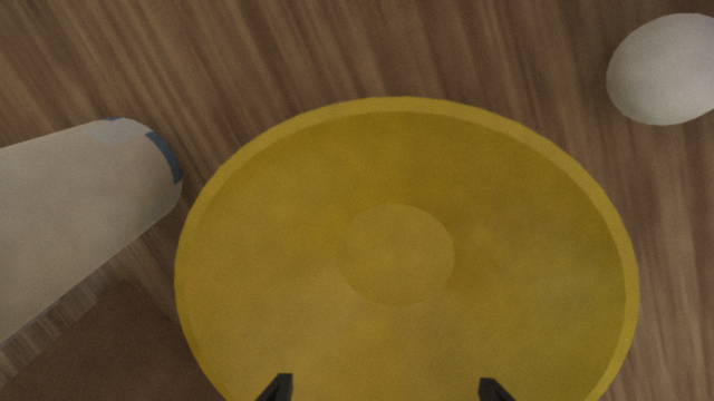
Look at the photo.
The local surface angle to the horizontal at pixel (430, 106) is 0°.
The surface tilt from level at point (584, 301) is 51°.
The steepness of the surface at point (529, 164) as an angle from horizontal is 53°.
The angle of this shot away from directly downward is 24°.
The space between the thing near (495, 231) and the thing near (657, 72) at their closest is 3.7 cm.
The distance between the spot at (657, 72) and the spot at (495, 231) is 7.9 cm.
